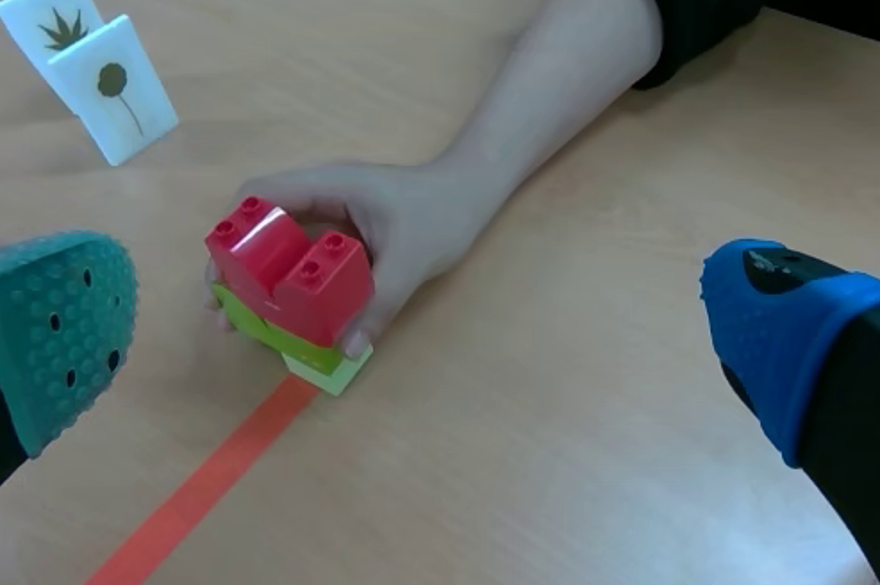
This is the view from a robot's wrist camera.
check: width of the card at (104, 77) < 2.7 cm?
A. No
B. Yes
A. No

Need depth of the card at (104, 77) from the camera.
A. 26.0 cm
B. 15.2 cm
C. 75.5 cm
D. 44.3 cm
D. 44.3 cm

